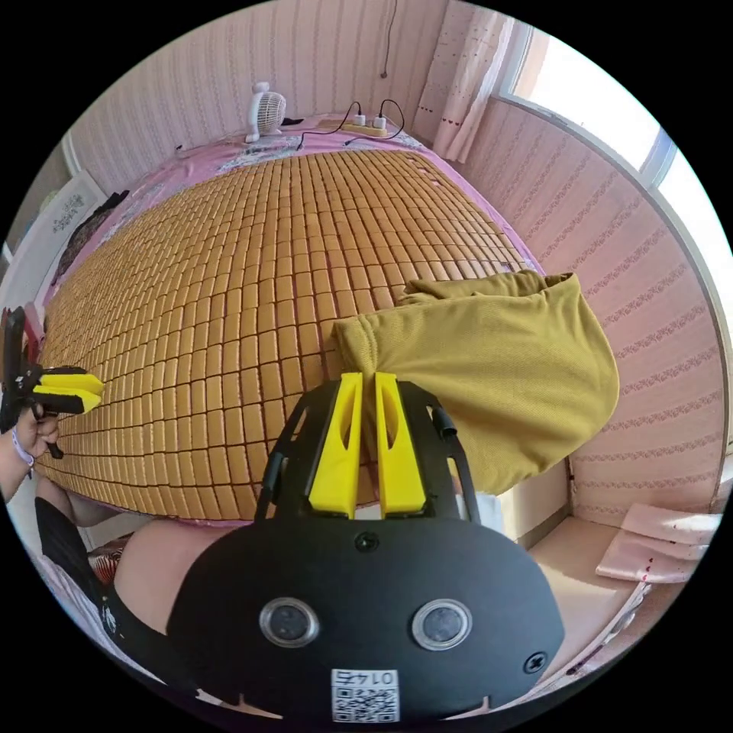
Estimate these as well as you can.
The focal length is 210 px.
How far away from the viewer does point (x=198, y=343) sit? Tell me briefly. Around 0.185 m.
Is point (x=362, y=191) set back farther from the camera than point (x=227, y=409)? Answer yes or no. yes
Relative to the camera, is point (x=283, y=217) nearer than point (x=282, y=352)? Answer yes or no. no
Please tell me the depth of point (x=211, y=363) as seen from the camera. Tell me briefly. 0.180 m or so.
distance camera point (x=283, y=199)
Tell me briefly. It's 0.272 m away.
